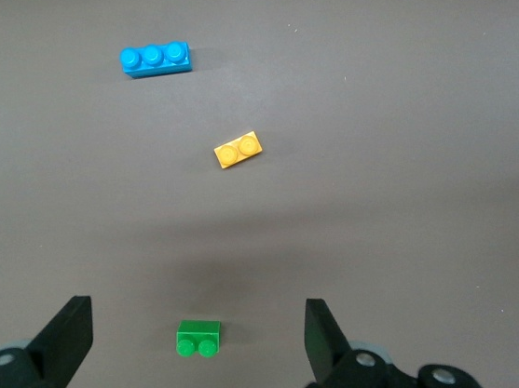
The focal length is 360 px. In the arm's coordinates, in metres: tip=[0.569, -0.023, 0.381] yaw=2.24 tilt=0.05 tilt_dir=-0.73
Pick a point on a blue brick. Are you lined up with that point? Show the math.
Blue brick: at (155, 60)
Spot straight below the gripper: (229, 185)
Offset right in the picture ~ -0.096 m
Offset up in the picture ~ 0.180 m
Picture right, in the arm's axes = (cos(yaw), sin(yaw)) = (cos(2.24), sin(2.24)) = (-0.620, 0.784)
Picture up, in the arm's axes = (-sin(yaw), cos(yaw)) = (-0.784, -0.620)
Move = offset right * picture right + offset up * picture up = -0.096 * (-0.620, 0.784) + 0.180 * (-0.784, -0.620) = (-0.082, -0.187) m
New position = tip + move = (0.569, -0.023) + (-0.082, -0.187) = (0.487, -0.210) m
Length of the move = sqrt((-0.082)**2 + (-0.187)**2) = 0.204 m
Lined up (within 0.02 m)? 0.204 >= 0.02, so no
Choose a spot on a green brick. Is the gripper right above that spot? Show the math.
Green brick: at (198, 340)
Spot straight below the gripper: (229, 185)
Offset right in the picture ~ -0.047 m
Offset up in the picture ~ -0.219 m
Picture right, in the arm's axes = (cos(yaw), sin(yaw)) = (cos(2.24), sin(2.24)) = (-0.620, 0.784)
Picture up, in the arm's axes = (-sin(yaw), cos(yaw)) = (-0.784, -0.620)
Move = offset right * picture right + offset up * picture up = -0.047 * (-0.620, 0.784) + (-0.219) * (-0.784, -0.620) = (0.201, 0.099) m
New position = tip + move = (0.569, -0.023) + (0.201, 0.099) = (0.770, 0.076) m
Length of the move = sqrt(0.201**2 + 0.099**2) = 0.224 m
Lined up (within 0.02 m)? 0.224 >= 0.02, so no
